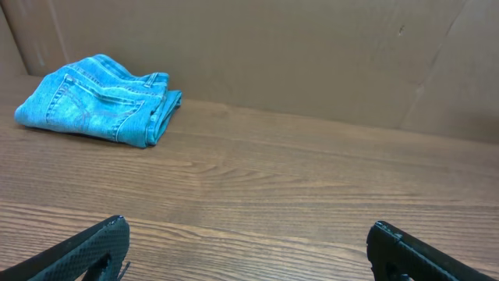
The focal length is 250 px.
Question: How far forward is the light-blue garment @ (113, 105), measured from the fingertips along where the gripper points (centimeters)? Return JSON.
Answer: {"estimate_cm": 35.5}

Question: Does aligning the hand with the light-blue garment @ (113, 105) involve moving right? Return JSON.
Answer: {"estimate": false}

